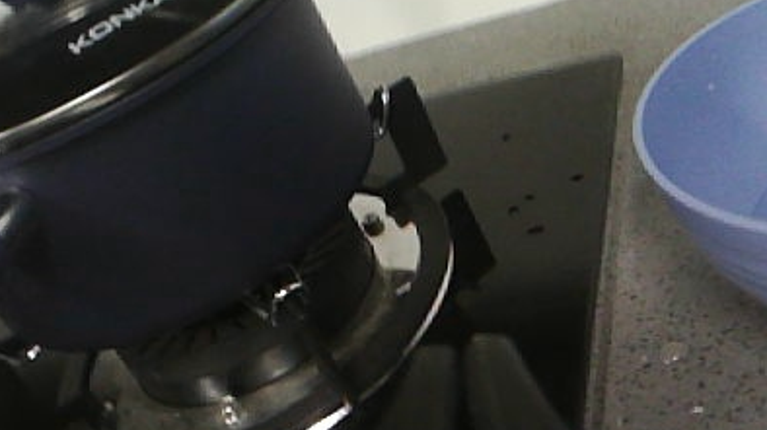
[request] Which half of a mirrored copy of this photo contains the burner, left or right?
[reply] right
[request] Which half of a mirrored copy of this photo contains the burner, right or left?
[reply] right
